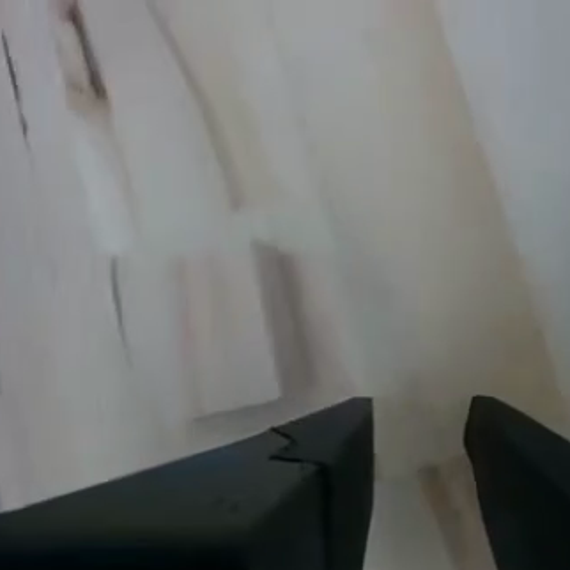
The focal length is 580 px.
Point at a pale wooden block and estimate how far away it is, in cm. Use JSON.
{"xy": [227, 347], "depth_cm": 12.3}
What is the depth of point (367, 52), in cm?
12.1
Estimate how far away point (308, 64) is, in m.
0.12
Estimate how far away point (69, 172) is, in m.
0.14
